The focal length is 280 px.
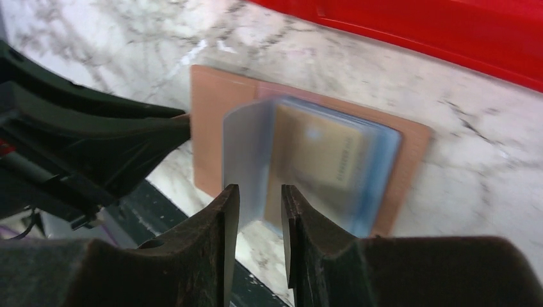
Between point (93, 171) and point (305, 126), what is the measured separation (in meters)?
0.138

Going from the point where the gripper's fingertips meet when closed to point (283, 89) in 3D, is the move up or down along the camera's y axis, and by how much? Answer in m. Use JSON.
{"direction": "up", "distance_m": 0.059}

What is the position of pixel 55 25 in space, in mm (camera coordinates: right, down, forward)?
(-269, -160, 338)

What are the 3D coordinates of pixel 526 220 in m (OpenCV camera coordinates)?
(0.109, 0.028, 0.118)

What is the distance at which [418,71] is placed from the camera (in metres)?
0.125

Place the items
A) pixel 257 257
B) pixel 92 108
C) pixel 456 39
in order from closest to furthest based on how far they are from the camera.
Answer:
pixel 456 39 → pixel 92 108 → pixel 257 257

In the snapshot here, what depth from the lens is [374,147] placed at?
0.457ft

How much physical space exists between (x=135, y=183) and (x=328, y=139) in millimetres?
147

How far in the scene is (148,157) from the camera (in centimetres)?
20.5

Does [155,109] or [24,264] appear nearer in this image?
[24,264]

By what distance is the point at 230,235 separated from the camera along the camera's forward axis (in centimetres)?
11.0

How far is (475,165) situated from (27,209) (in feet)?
0.768

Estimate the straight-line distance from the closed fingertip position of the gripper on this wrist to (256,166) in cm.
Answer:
3.2

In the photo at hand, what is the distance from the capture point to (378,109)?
14.1cm

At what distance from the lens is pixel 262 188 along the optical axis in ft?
0.626

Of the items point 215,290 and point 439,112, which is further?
point 439,112

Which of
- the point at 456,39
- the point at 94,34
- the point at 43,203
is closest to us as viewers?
the point at 456,39

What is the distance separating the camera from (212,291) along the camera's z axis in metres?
0.077

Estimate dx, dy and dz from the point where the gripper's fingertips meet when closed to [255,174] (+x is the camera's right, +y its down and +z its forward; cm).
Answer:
(-0.5, -0.6, 3.2)

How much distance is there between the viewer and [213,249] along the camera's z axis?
78 millimetres

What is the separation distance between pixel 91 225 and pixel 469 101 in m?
0.228

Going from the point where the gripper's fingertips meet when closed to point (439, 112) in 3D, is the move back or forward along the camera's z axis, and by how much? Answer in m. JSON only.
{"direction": "back", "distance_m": 0.024}

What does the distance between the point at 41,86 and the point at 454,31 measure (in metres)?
0.205

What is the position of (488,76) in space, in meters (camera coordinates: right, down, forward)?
(0.087, -0.032, 0.111)

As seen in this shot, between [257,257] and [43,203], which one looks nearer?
[43,203]

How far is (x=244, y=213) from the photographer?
0.195 meters
